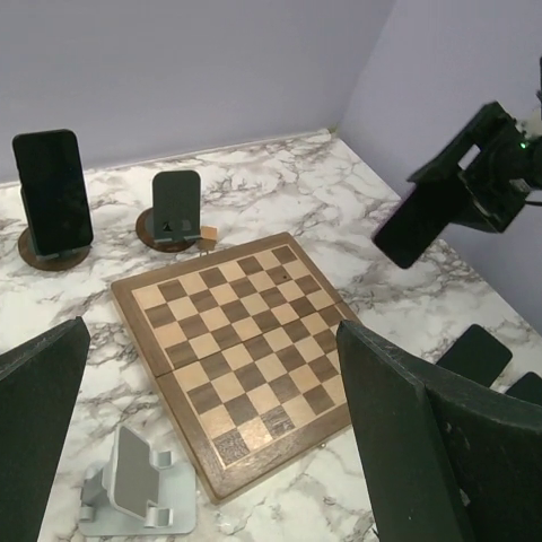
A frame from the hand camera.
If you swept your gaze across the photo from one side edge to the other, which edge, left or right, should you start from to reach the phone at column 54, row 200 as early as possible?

Left.

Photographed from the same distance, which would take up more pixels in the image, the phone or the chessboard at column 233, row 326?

The chessboard.

